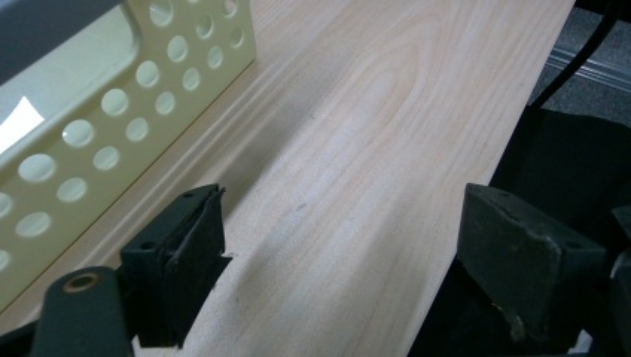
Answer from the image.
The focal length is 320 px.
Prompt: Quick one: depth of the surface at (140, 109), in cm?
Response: 11.6 cm

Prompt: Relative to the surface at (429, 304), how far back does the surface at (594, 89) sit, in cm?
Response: 98.4 cm

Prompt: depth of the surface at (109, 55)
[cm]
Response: 17.4 cm

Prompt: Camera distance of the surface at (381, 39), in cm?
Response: 17.4 cm

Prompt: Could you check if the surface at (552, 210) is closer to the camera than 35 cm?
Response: yep

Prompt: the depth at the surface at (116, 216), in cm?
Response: 12.8 cm

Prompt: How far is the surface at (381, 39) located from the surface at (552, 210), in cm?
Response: 17.9 cm

